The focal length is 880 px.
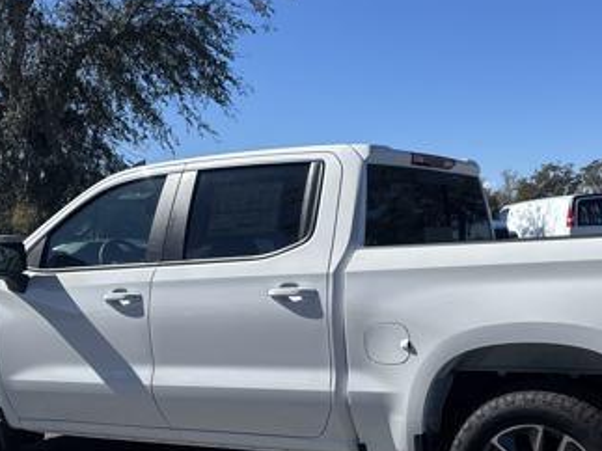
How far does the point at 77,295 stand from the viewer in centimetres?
498

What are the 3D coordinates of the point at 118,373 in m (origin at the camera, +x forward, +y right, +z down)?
(4.79, -0.98, 0.80)

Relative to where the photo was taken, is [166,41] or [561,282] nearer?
[561,282]

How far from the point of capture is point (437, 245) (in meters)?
3.87

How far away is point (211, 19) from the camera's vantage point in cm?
2131

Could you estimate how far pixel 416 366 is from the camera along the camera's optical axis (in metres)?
3.79

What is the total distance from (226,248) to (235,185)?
34 cm

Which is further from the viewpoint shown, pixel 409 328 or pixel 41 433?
pixel 41 433

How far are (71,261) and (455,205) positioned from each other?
2.22 m

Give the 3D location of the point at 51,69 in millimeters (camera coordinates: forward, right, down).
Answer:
(20508, -5505, -3425)

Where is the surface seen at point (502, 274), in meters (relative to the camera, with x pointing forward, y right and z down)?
(3.61, 0.85, 0.21)

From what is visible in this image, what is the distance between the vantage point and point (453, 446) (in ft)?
12.2

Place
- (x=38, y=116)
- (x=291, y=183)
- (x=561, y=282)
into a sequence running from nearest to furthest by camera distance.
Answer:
(x=561, y=282)
(x=291, y=183)
(x=38, y=116)

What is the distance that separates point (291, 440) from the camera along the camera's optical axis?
13.9 feet

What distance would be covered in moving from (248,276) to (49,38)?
1762 cm

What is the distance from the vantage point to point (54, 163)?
20.5 metres

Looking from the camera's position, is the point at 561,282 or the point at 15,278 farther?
the point at 15,278

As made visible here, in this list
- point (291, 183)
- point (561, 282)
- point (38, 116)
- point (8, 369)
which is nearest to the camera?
point (561, 282)

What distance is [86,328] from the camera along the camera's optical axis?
16.2ft

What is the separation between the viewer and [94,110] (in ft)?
69.7

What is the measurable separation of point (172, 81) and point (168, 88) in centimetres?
27

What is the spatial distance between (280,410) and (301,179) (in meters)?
1.14

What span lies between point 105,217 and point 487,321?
2.44 m
